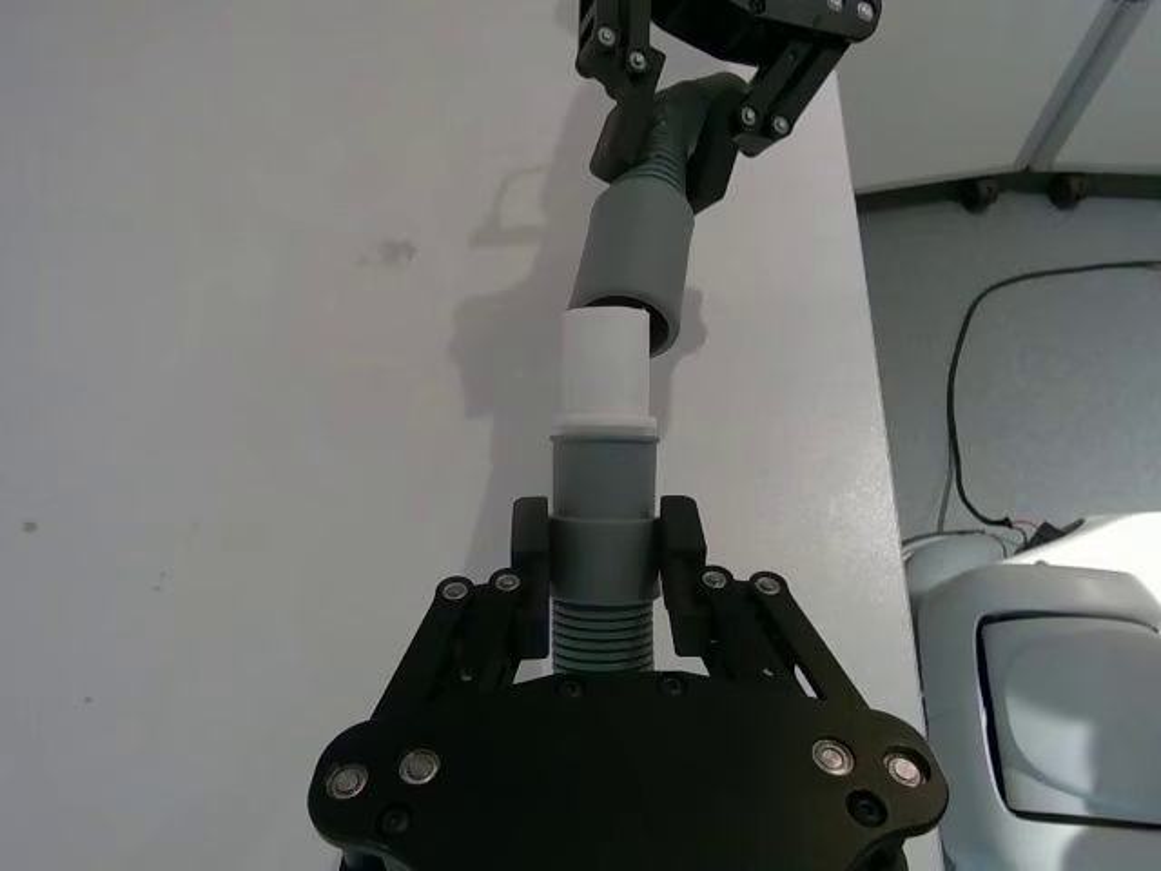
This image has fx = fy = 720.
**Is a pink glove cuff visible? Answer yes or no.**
no

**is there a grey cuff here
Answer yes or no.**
yes

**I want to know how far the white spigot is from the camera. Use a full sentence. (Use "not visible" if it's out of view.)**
In this image, the depth of the white spigot is roughly 17.2 centimeters.

